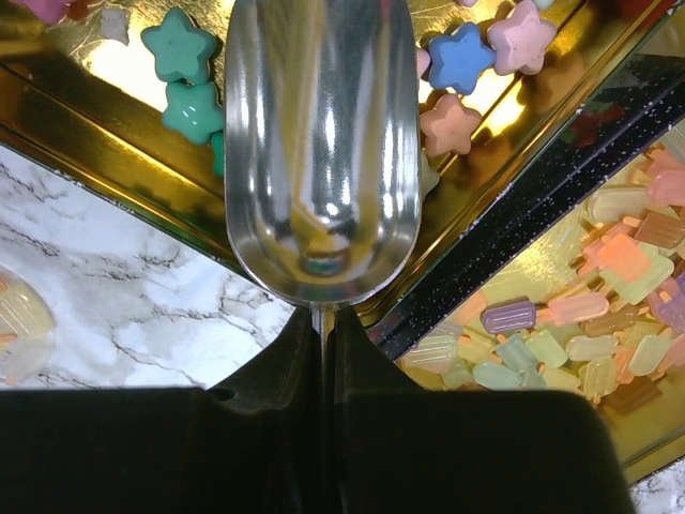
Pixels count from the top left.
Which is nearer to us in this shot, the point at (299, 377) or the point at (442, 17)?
point at (299, 377)
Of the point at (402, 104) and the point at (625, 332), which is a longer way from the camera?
point at (625, 332)
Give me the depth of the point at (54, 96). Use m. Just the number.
0.152
